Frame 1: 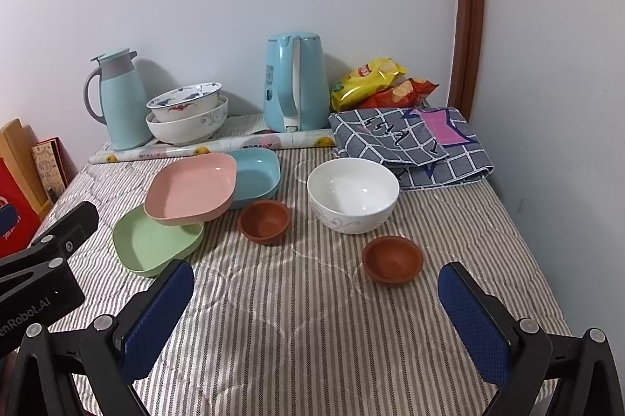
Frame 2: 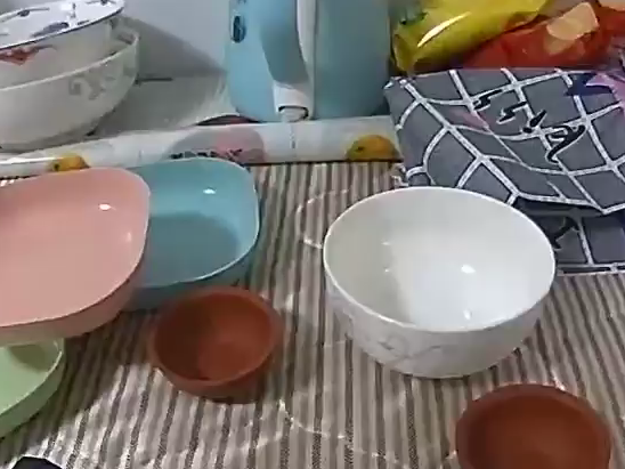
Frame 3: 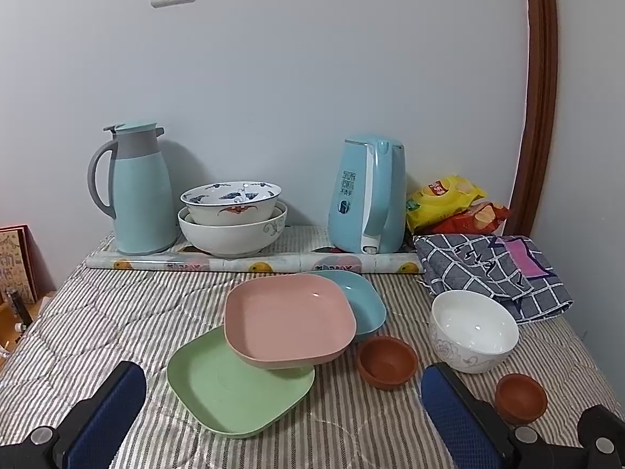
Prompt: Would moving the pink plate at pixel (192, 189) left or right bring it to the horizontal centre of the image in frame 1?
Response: right

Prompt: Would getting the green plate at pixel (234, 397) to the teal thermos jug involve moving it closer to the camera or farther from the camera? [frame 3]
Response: farther

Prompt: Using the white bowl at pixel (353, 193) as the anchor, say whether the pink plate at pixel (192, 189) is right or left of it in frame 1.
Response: left

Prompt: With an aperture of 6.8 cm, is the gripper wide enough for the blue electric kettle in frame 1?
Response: no

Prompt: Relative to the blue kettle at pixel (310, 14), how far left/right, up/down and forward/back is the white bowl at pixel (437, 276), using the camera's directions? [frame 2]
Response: 8.6 cm to the right, then 19.9 cm down, then 10.1 cm back

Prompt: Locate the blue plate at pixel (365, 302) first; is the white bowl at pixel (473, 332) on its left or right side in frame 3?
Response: right

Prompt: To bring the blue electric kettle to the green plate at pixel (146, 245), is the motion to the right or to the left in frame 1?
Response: left

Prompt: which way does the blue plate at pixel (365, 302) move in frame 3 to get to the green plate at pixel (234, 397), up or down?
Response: down

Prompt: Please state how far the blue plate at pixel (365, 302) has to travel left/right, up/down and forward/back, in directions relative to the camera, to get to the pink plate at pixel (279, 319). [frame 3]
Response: 12.2 cm to the left, then 1.3 cm down, then 6.4 cm back

